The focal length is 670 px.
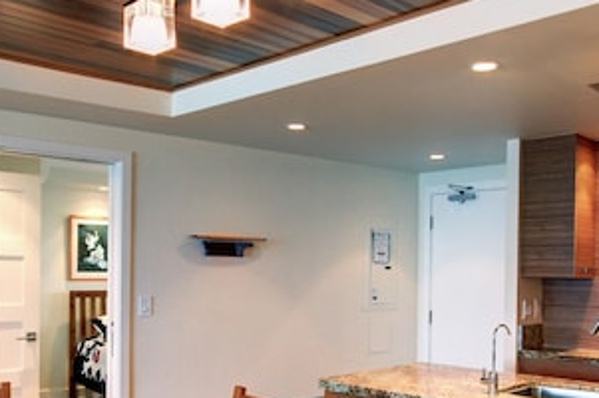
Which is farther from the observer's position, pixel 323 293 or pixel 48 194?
pixel 48 194

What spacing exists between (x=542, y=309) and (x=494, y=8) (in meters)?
2.59

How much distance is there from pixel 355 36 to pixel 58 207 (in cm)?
462

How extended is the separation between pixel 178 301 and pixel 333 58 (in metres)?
1.98

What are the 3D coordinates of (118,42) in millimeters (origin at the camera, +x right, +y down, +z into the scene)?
(-791, -673, 2974)

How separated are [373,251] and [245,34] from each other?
285cm

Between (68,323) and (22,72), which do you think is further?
(68,323)

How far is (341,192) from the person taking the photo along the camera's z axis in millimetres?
5178

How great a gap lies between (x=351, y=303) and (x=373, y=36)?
286 centimetres

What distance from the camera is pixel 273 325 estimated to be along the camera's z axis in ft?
15.3

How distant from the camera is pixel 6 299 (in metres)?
4.18

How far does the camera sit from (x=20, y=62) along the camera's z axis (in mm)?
3180

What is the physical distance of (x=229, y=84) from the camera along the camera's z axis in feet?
11.3

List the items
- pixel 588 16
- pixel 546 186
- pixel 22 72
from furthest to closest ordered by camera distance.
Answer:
1. pixel 546 186
2. pixel 22 72
3. pixel 588 16

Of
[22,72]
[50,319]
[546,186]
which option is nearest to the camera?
[22,72]

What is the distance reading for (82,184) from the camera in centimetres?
667

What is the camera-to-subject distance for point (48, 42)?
2.96 metres

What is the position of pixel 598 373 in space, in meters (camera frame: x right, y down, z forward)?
(1.73, 1.02, 3.90)

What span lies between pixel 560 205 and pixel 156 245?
2428 millimetres

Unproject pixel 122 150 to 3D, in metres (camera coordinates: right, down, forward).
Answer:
(-1.04, -0.28, 3.96)

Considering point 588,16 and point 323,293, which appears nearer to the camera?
point 588,16

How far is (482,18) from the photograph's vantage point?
7.75 ft

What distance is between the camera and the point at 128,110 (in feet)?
11.8
